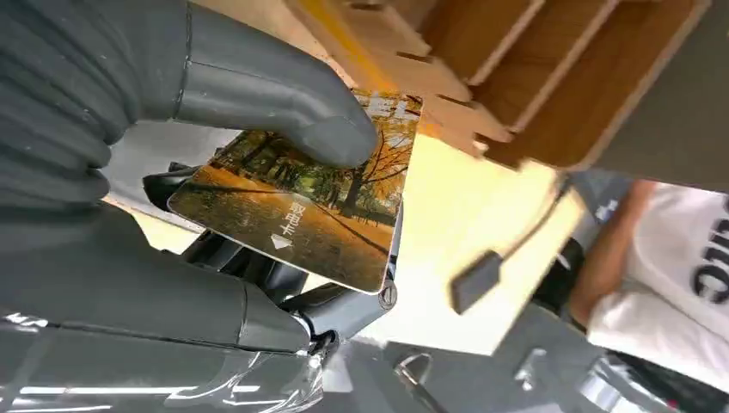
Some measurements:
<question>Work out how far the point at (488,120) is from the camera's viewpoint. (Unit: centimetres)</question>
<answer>15.4 cm.</answer>
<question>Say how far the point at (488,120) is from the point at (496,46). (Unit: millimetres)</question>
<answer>28 mm.</answer>
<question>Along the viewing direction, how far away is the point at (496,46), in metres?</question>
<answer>0.141 m.</answer>
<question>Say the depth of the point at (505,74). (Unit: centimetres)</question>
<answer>16.5 cm.</answer>
